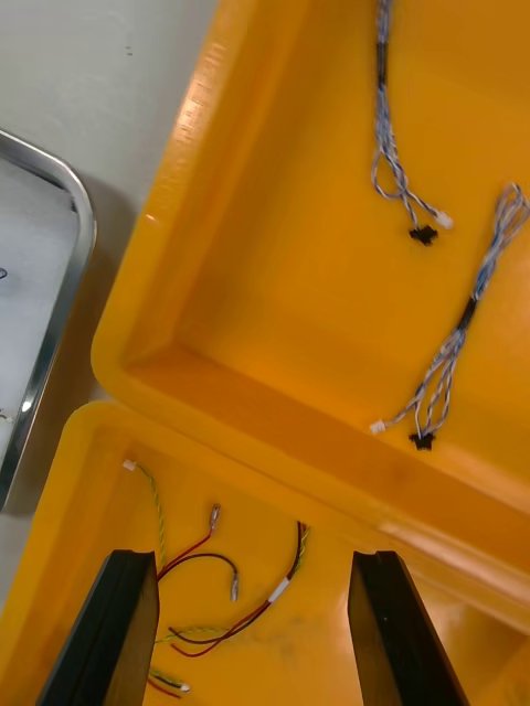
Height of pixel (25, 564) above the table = 6.1 cm
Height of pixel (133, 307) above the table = 6.6 cm
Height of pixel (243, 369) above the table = 0.0 cm
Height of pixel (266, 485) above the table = 6.7 cm
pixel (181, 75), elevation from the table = 0.0 cm
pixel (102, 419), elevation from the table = 6.5 cm
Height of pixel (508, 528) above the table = 3.5 cm
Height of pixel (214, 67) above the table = 6.8 cm
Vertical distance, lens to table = 26.5 cm
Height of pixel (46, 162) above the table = 3.4 cm
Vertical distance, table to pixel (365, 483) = 5.8 cm
